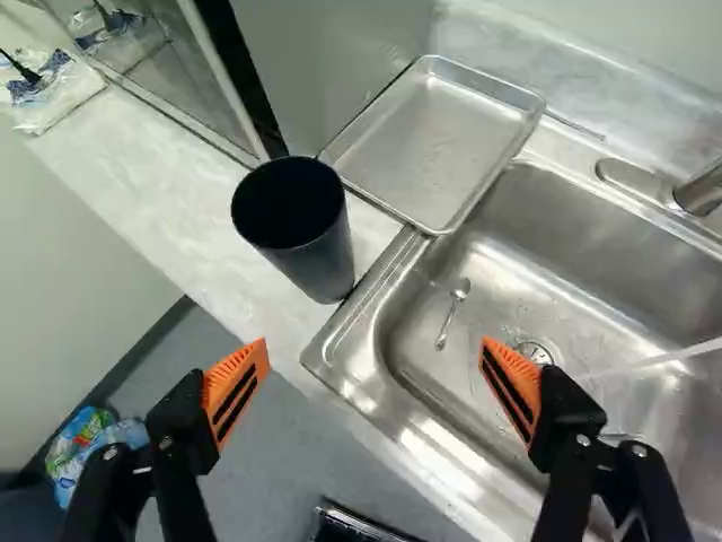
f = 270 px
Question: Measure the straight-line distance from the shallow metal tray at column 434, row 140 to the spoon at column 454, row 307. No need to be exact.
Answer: 12 inches.

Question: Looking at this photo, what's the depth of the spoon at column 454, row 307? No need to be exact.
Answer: 22 inches.

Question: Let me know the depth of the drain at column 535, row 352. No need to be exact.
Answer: 21 inches.

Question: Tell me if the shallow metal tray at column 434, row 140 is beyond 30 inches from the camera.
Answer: No.

